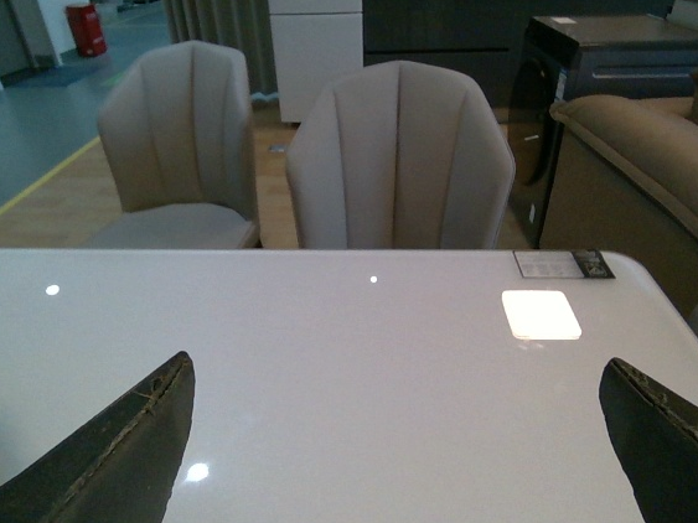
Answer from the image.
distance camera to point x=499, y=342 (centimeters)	63.5
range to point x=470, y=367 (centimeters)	60.1
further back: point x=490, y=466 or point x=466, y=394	point x=466, y=394
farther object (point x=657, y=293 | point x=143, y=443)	point x=657, y=293
